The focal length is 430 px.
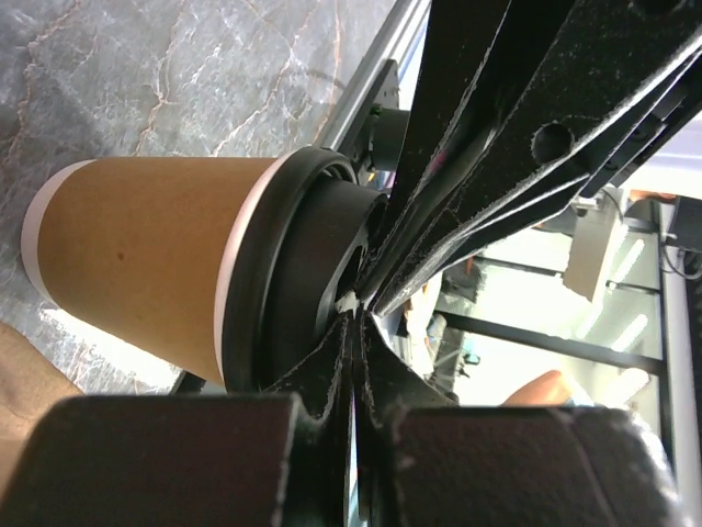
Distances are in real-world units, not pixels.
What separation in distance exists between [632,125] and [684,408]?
4.250m

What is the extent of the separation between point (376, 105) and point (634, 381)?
4.230m

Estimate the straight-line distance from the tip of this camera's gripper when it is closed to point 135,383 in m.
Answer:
0.127

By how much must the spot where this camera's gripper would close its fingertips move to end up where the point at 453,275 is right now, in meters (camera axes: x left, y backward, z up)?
(-0.915, -3.939, -0.076)

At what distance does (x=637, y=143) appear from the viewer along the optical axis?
109 millimetres

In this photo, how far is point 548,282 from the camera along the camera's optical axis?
3.969 meters

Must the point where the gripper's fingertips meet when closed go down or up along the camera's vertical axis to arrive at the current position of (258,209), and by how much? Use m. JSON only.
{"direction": "up", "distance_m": 0.033}

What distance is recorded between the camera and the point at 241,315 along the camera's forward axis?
0.352ft

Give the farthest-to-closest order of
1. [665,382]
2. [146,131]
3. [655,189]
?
[665,382] > [655,189] > [146,131]

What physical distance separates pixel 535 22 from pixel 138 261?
0.387 ft

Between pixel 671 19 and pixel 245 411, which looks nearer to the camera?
pixel 245 411

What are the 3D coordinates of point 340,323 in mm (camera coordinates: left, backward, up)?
(5, -126, -17)

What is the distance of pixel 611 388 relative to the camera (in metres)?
3.752

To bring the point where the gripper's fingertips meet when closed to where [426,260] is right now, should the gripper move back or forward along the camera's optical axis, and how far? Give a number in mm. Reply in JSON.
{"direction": "back", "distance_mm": 22}

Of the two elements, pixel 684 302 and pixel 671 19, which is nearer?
pixel 671 19

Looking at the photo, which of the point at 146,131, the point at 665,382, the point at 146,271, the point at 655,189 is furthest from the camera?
the point at 665,382

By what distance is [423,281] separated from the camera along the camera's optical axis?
149 mm

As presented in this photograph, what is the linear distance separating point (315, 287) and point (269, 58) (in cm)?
20.4

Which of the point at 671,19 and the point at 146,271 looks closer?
the point at 671,19

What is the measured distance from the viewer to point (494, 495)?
2.9 centimetres

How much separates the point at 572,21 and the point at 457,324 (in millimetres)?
4119

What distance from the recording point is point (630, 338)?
3743 millimetres

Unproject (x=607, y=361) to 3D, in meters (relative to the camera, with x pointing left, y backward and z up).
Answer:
(-2.194, -3.745, -0.849)

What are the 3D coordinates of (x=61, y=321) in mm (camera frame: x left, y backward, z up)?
(114, -164, -22)

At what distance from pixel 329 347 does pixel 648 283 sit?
4599 millimetres

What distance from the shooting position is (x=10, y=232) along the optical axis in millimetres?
140

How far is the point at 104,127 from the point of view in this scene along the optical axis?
0.542 ft
